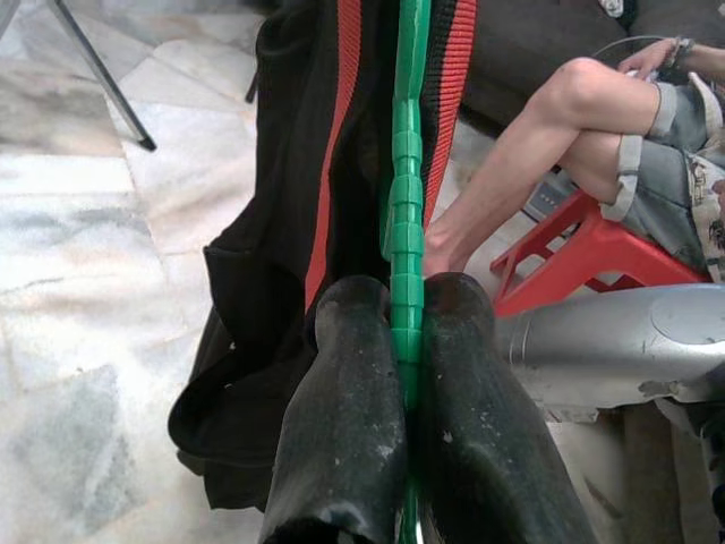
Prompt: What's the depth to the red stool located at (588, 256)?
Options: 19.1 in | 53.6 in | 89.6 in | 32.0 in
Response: 32.0 in

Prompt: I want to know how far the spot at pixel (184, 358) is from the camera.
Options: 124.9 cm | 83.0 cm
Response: 83.0 cm

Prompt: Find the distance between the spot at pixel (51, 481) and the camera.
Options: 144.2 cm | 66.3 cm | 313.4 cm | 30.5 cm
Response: 66.3 cm

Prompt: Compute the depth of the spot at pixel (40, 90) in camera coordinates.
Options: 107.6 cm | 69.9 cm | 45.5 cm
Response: 107.6 cm

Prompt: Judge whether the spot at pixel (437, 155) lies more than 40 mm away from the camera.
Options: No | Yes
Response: Yes

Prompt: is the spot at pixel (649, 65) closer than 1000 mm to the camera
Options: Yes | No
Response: Yes

